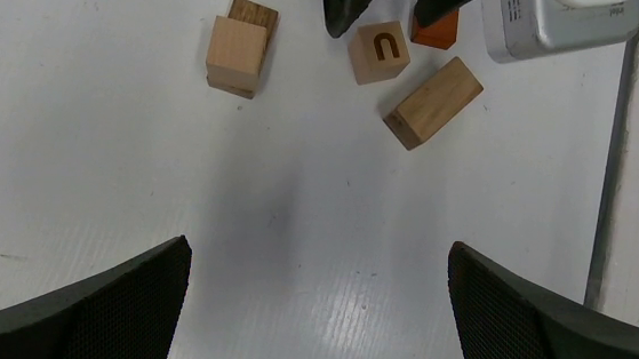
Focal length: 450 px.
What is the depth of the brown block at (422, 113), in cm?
29.7
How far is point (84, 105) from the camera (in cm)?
27.6
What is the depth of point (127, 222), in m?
0.274
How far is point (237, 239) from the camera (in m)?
0.286
